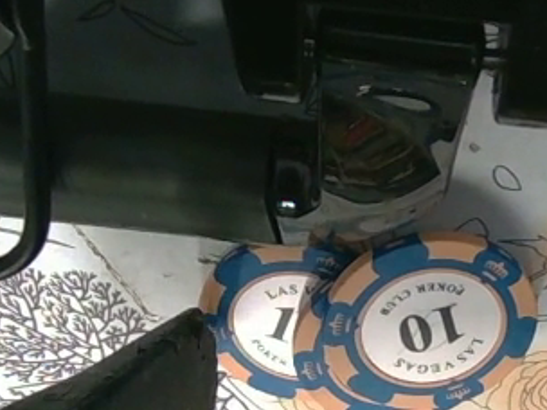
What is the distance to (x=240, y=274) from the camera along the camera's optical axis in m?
0.15

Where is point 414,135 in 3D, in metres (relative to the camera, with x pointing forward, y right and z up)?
(0.093, 0.017, 0.008)

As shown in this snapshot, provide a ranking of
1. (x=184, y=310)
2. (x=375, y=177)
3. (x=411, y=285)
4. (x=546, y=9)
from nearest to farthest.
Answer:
(x=546, y=9) → (x=375, y=177) → (x=411, y=285) → (x=184, y=310)

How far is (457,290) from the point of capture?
5.33 inches

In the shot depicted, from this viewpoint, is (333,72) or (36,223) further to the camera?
(36,223)

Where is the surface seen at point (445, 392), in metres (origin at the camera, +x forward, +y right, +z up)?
(0.147, 0.033, -0.037)

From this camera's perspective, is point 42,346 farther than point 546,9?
Yes

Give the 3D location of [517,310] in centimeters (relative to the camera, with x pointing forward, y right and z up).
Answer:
(13.7, 4.5, -1.9)

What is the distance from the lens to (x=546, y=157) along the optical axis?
12.6 cm

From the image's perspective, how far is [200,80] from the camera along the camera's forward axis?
5.18 inches

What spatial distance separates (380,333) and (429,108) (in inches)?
2.47

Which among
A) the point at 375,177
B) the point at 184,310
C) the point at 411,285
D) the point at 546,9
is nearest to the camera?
the point at 546,9

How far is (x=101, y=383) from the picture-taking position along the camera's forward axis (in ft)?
0.35

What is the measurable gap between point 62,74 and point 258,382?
0.231 feet

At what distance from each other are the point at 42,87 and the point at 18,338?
0.08 meters

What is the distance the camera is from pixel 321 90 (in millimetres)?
86

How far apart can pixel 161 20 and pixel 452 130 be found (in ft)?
0.19

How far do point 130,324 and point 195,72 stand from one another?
2.31 inches

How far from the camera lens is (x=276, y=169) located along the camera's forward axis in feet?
0.37

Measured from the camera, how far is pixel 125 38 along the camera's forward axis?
0.13m

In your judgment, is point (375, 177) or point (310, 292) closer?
point (375, 177)

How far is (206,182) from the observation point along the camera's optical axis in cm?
11.5

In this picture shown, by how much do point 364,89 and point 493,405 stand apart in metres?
0.10
